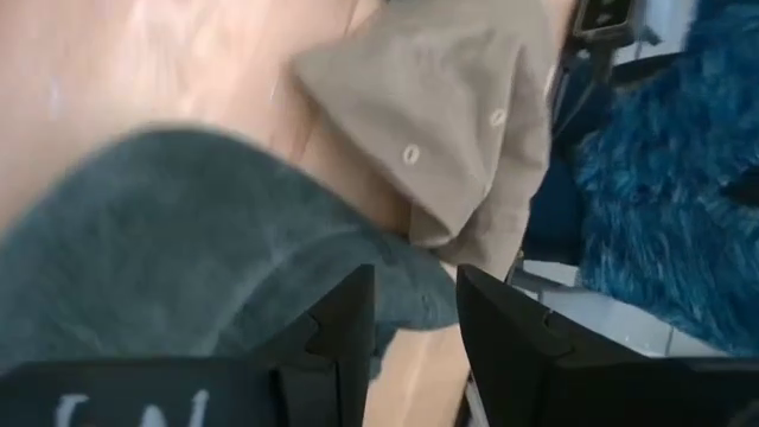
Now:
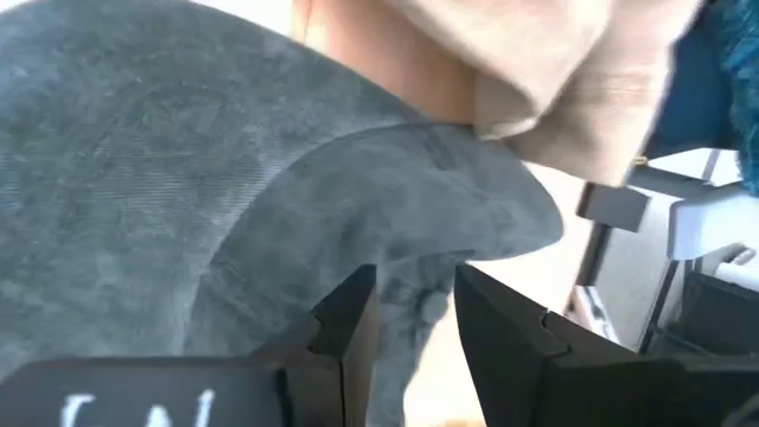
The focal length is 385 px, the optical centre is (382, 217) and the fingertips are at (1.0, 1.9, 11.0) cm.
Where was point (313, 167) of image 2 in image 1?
[306, 257]
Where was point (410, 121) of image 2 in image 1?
[368, 229]
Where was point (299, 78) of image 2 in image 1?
[297, 195]
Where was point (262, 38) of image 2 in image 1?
[274, 166]
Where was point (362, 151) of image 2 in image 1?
[338, 248]
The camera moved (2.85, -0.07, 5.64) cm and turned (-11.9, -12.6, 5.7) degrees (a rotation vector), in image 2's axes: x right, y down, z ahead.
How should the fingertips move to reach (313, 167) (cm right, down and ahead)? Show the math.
Same point in image 1: (306, 257)
Lens distortion: small
With the camera's turn undone = (306, 257) rotated by (11.9, 12.6, -5.7) degrees = (392, 180)
Shift in x = 392 - 313 = 79 px
Pixels from centre = 392 - 382 = 10 px
Depth = (focal length × move right - pixels from centre × move ahead) / shift = (385 × 2.85 - 10 × 5.64) / 79 = (1097.25 - 56.4) / 79 = 1040.85 / 79 = 13.2 cm
Right of the camera = (x - centre x) × depth / focal length = (313 - 382) × 13.2 / 385 = -2.4 cm
Down from the camera = (y - centre y) × depth / focal length = (167 - 217) × 13.2 / 385 = -1.7 cm
Offset = (right, down, depth) - fingertips = (-2.4, -1.7, 13.2) - (1.0, 1.9, 11.0) = (-3.4, -3.6, 2.2) cm
Between the fingers? no
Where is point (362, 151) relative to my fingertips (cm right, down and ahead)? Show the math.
Same point in image 1: (338, 248)
Lens distortion: small
With the camera's turn undone = (338, 248) rotated by (11.9, 12.6, -5.7) degrees = (422, 168)
Shift in x = 422 - 362 = 60 px
Pixels from centre = 422 - 382 = 40 px
Depth = (focal length × move right - pixels from centre × move ahead) / shift = (385 × 2.85 - 40 × 5.64) / 60 = (1097.25 - 225.6) / 60 = 871.65 / 60 = 14.5 cm
Right of the camera = (x - centre x) × depth / focal length = (362 - 382) × 14.5 / 385 = -0.8 cm
Down from the camera = (y - centre y) × depth / focal length = (151 - 217) × 14.5 / 385 = -2.5 cm
Offset = (right, down, depth) - fingertips = (-0.8, -2.5, 14.5) - (1.0, 1.9, 11.0) = (-1.8, -4.4, 3.5) cm
Between the fingers? no
